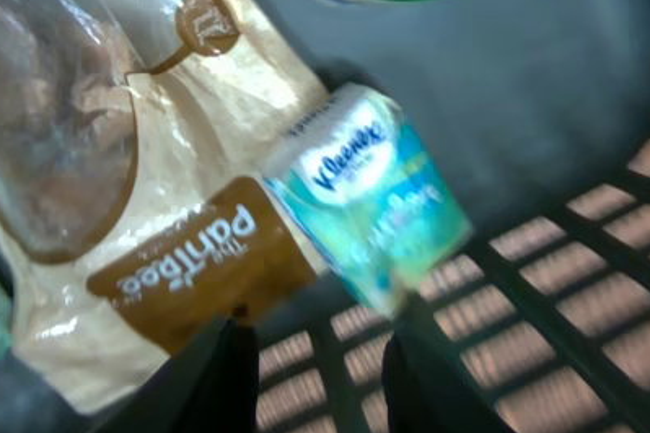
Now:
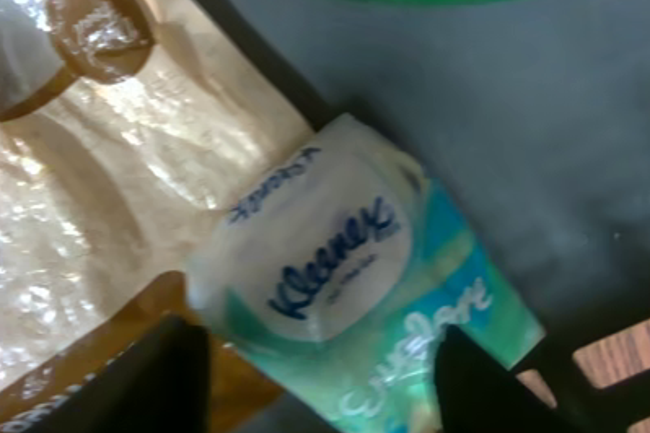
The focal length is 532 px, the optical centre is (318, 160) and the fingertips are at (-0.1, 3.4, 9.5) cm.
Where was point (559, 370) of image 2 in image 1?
[483, 254]
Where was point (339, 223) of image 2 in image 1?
[353, 133]
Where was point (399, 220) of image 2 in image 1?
[386, 134]
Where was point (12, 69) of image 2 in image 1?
[154, 45]
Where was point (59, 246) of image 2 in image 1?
[178, 154]
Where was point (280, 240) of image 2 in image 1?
[320, 142]
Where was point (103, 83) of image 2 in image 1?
[206, 57]
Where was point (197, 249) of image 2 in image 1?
[259, 162]
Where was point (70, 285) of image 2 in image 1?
[184, 179]
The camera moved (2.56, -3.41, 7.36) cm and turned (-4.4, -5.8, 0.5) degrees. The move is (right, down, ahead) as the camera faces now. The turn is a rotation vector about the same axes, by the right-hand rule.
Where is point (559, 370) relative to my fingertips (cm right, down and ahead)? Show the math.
Match in image 1: (483, 254)
Lens distortion: small
Corrected for the turn = (483, 254) rotated by (4.4, 5.8, -0.5) degrees = (543, 213)
Parallax in y = 213 - 370 = -157 px
Pixels from centre = 213 - 160 = 53 px
Depth = (focal length × move down - pixels from centre × move ahead) / parallax = (532 × (-3.41) - 53 × 7.36) / (-157) = (-1814.12 - 390.08) / (-157) = -2204.2 / (-157) = 14.0 cm
Right of the camera = (x - centre x) × depth / focal length = (559 - 318) × 14.0 / 532 = 6.3 cm
Down from the camera = (y - centre y) × depth / focal length = (370 - 160) × 14.0 / 532 = 5.5 cm
Offset = (right, down, depth) - fingertips = (6.3, 5.5, 14.0) - (-0.1, 3.4, 9.5) = (6.4, 2.1, 4.5) cm
Between the fingers? no
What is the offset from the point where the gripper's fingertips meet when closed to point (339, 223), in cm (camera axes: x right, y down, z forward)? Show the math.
Match in image 1: (353, 133)
Lens distortion: small
Corrected for the turn = (353, 133) rotated by (4.4, 5.8, -0.5) degrees = (408, 91)
Parallax in y = 91 - 223 = -132 px
Pixels from centre = 91 - 160 = -69 px
Depth = (focal length × move down - pixels from centre × move ahead) / parallax = (532 × (-3.41) - (-69) × 7.36) / (-132) = (-1814.12 - (-507.84)) / (-132) = -1306.28 / (-132) = 9.9 cm
Right of the camera = (x - centre x) × depth / focal length = (339 - 318) × 9.9 / 532 = 0.4 cm
Down from the camera = (y - centre y) × depth / focal length = (223 - 160) × 9.9 / 532 = 1.2 cm
Offset = (right, down, depth) - fingertips = (0.4, 1.2, 9.9) - (-0.1, 3.4, 9.5) = (0.5, -2.2, 0.4) cm
Between the fingers? no
